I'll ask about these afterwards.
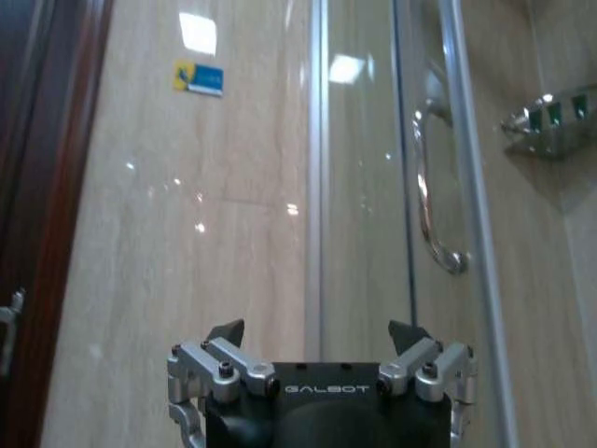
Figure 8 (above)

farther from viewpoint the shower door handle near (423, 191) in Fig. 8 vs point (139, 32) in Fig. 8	Point (139, 32) in Fig. 8.
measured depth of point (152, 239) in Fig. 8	67cm.
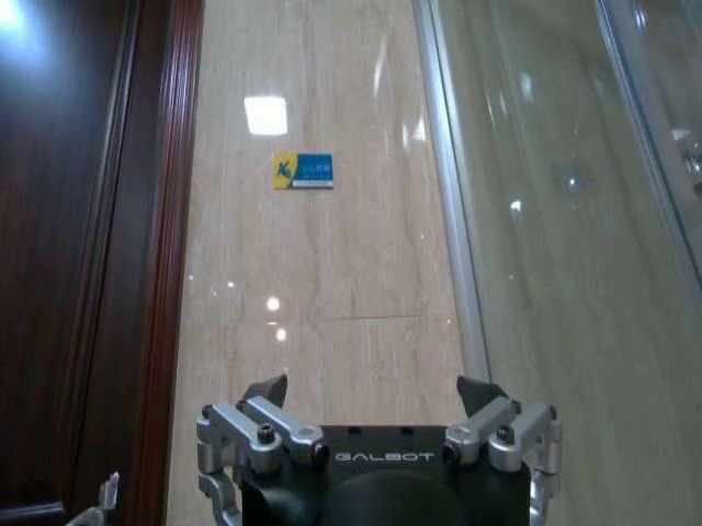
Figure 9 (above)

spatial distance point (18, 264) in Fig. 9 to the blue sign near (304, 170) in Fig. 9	58cm.
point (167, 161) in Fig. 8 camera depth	72cm.
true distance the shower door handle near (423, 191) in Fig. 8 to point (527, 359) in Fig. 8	79cm.
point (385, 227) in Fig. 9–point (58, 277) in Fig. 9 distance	66cm.
